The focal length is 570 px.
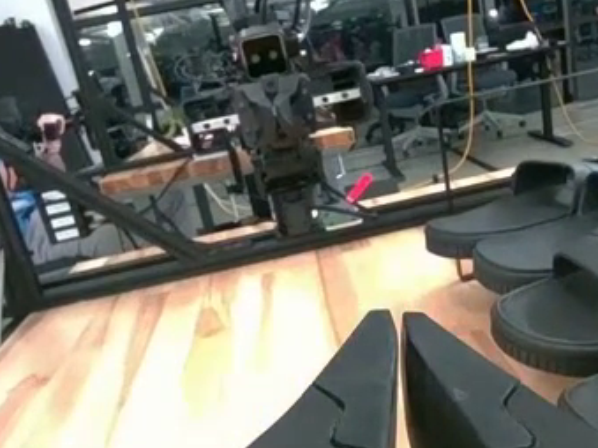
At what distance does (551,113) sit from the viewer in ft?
16.865

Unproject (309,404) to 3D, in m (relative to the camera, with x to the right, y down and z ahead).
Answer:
(0.001, 0.022, 0.070)

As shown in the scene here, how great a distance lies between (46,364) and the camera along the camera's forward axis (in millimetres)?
610

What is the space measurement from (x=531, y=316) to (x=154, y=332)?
418mm

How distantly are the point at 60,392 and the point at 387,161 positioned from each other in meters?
4.706

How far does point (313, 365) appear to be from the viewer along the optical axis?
0.481 m

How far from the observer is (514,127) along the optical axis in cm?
531.9

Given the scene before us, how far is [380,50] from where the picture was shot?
5.084 m

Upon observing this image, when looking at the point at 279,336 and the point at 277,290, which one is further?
the point at 277,290

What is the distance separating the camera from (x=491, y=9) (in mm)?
4964

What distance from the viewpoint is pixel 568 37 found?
4828 millimetres

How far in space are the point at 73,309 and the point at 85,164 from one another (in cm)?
148.4

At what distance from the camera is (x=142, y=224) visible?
751 mm

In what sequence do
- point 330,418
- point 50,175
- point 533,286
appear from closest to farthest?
point 330,418, point 533,286, point 50,175

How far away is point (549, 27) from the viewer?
4.929 metres

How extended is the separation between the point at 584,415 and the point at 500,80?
5.175 m

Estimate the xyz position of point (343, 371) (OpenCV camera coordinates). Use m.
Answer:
(0.006, 0.020, 0.079)

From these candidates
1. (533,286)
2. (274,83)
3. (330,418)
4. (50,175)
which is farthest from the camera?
(50,175)

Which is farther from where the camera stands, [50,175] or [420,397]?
[50,175]

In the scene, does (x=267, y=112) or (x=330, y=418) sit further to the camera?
(x=267, y=112)

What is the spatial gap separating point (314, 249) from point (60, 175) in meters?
0.326

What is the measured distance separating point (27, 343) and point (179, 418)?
31.6cm

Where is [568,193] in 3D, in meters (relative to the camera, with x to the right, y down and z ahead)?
(0.252, -0.029, 0.515)
